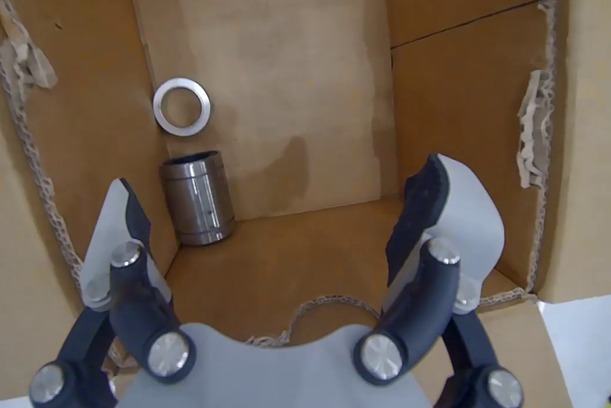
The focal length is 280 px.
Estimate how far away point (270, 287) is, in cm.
18.3
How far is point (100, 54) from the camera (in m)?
0.171
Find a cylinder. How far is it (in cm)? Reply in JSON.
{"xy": [195, 185], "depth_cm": 22.0}
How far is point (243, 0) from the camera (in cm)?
23.7
